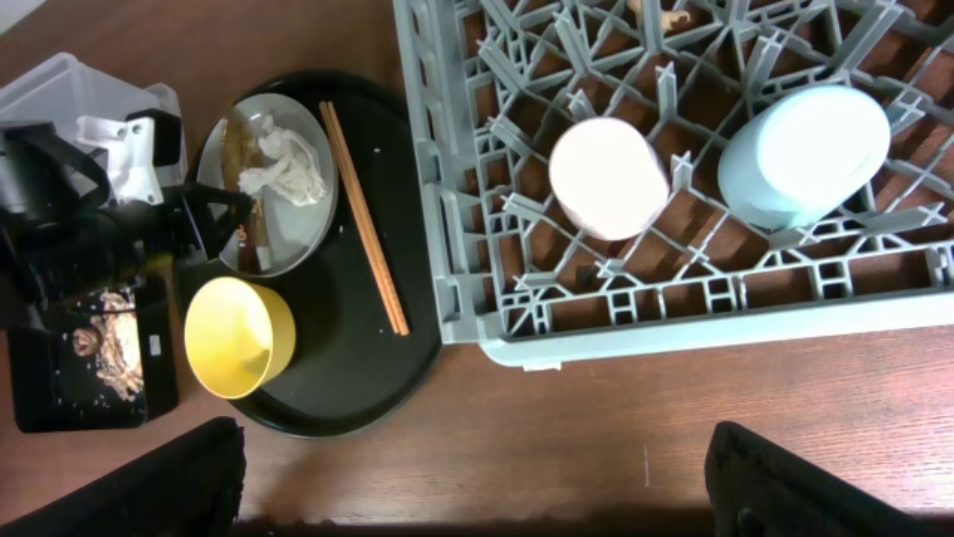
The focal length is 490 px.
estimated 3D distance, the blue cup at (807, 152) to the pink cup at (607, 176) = 9.7 cm
